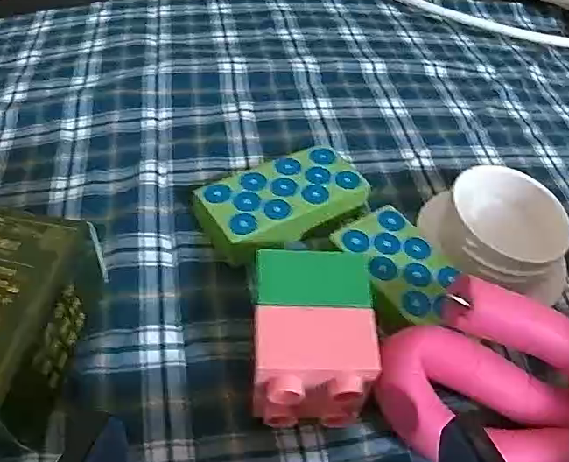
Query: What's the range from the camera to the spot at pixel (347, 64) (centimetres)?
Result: approximately 28.1cm
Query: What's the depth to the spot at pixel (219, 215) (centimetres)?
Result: approximately 18.4cm
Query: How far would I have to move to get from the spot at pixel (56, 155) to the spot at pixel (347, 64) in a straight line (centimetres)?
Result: approximately 15.7cm
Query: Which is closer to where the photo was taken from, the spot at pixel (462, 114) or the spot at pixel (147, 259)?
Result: the spot at pixel (147, 259)
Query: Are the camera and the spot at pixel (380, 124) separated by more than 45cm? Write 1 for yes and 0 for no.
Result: 0
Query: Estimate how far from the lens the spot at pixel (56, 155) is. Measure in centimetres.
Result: approximately 22.0cm
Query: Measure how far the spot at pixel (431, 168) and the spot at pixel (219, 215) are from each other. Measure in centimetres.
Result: approximately 10.3cm
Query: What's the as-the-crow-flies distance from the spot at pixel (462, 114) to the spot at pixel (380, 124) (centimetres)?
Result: approximately 5.0cm
